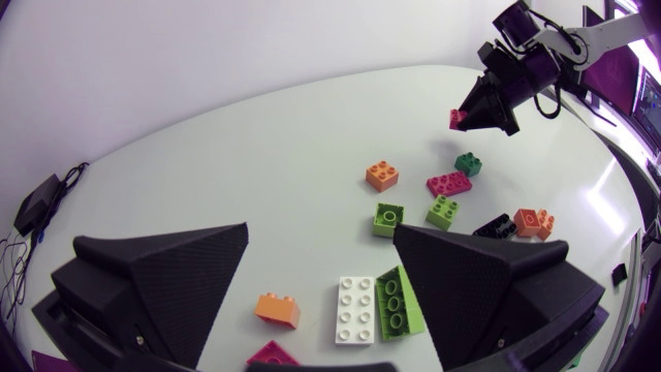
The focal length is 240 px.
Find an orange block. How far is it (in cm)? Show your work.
Position in the image: (382, 175)
Endpoints: (371, 166), (391, 184)
Apparent span = √((391 - 371)² + (184 - 166)²) = 27 px
Actual span ≈ 3.5 cm
Depth = focal length · actual span / apparent span = 240 · 3.5 / 27 = 31.1 cm
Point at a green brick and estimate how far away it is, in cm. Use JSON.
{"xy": [444, 208], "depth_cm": 24.2}
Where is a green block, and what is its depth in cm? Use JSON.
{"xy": [388, 216], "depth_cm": 24.6}
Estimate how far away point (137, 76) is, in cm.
40.7
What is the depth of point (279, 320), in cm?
16.1
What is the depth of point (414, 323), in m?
0.142
